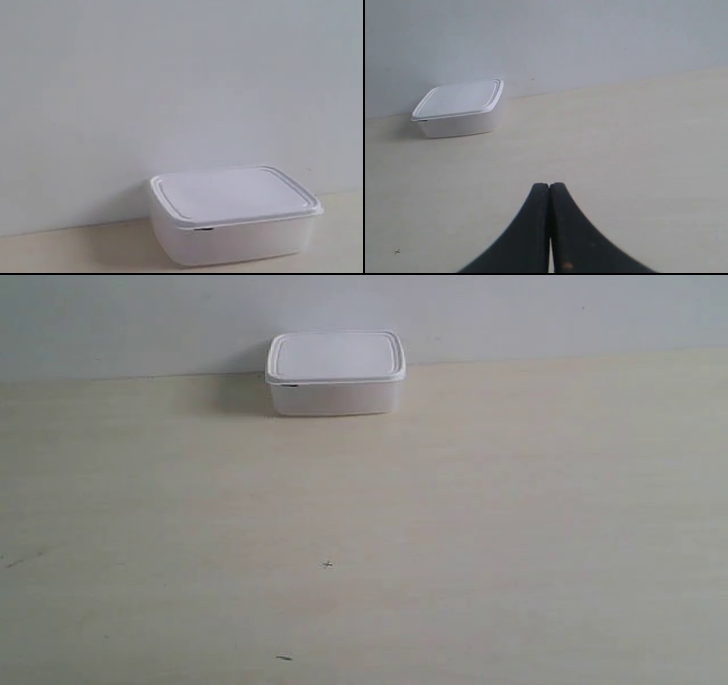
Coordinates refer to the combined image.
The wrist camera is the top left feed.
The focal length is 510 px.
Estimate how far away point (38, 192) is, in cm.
64.0
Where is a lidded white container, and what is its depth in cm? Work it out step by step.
Pixel: (234, 228)
Edges: (152, 222), (322, 208)
Apparent size = √((322 - 152)² + (222 - 208)²) = 171 px
Physical size ≈ 19.4 cm
Depth = focal length × physical size / apparent size = 510 × 19.4 / 171 = 57.9 cm
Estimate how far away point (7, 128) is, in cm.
59.1
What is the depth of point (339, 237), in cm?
65.0
